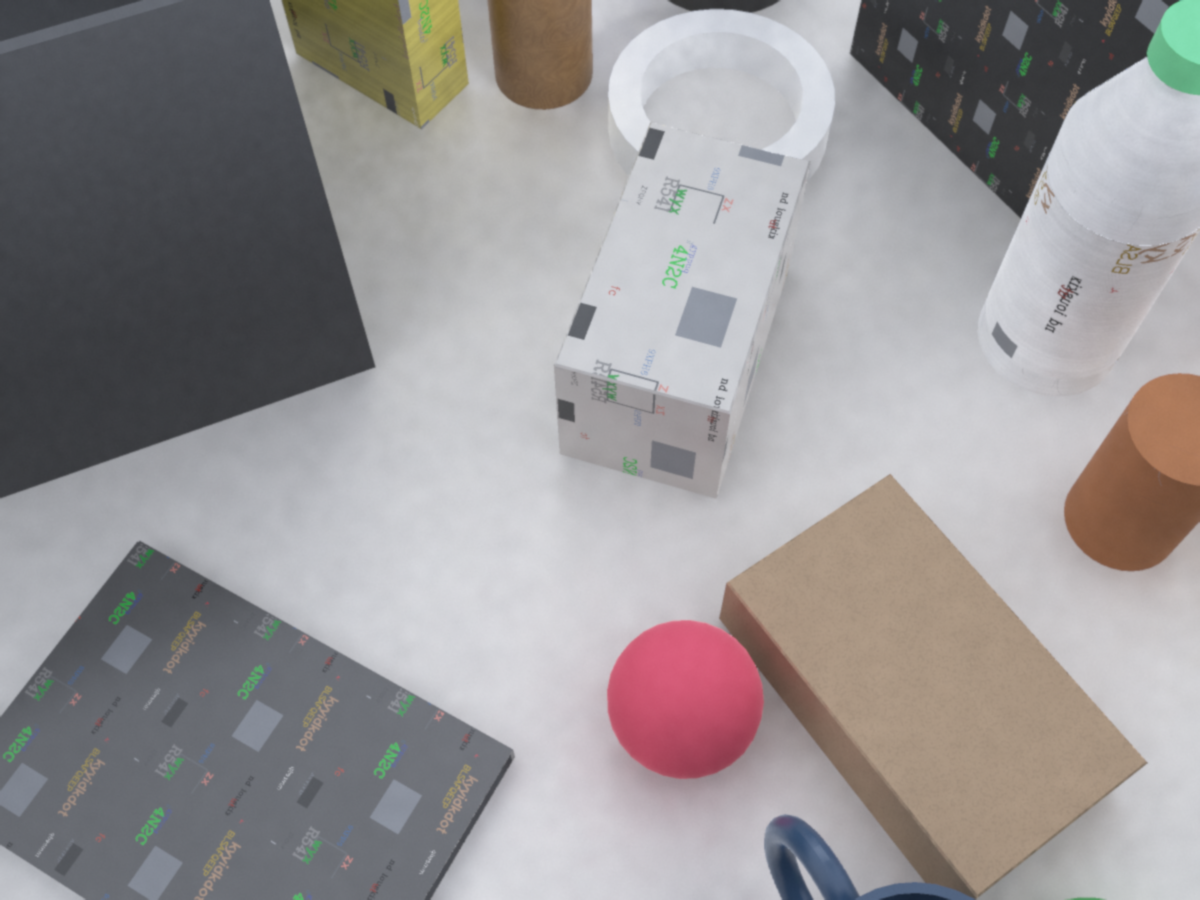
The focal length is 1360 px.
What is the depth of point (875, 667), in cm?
48.9
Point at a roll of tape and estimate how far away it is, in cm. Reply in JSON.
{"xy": [729, 50], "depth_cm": 66.3}
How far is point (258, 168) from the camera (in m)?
0.465
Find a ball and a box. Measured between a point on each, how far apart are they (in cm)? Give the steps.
Ball: pixel (685, 699), depth ≈ 46.7 cm
Box: pixel (925, 690), depth ≈ 48.5 cm
Difference in the image plane ≈ 8.7 cm
Depth difference = 48.5 - 46.7 = 1.8 cm
Total distance = √(difference in the image plane² + depth difference²) = √(8.7² + 1.8²) = 8.9 cm
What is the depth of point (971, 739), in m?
0.477
